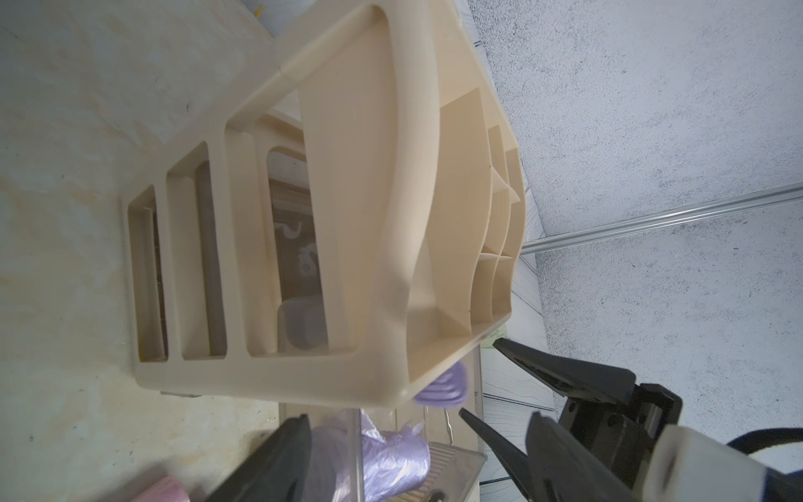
Along the approach direction, how far is the beige organizer near x=405, y=143 past the fingertips? Use a full sentence. Measured along the approach axis, the fingertips are short of the beige organizer near x=405, y=143 by 0.040 m.
Tell me the horizontal and vertical moves to align the end effector with the beige organizer near x=405, y=143. Use a full sentence. Aligning the claw with the beige organizer near x=405, y=143 in the end effector's frame takes 0.002 m left and 0.079 m up.
